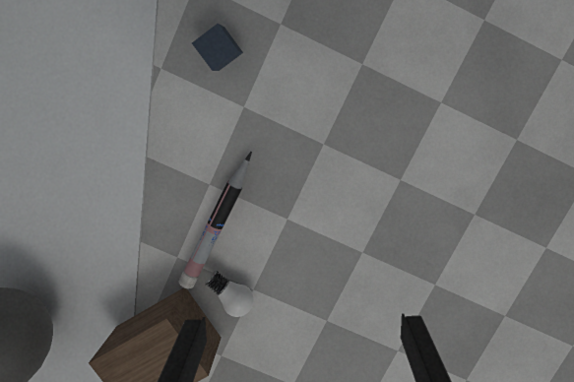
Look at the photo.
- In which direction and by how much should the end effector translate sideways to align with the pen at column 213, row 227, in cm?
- That's 5.9 centimetres left.
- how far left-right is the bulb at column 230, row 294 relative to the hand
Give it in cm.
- For the bulb at column 230, row 294: 4.9 centimetres left.
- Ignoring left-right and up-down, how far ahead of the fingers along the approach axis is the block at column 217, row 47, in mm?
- 125 millimetres.
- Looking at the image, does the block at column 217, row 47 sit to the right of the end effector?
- No
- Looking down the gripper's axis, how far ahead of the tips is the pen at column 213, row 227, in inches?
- 5.1 inches ahead.
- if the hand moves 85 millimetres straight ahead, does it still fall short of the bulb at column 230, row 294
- Yes
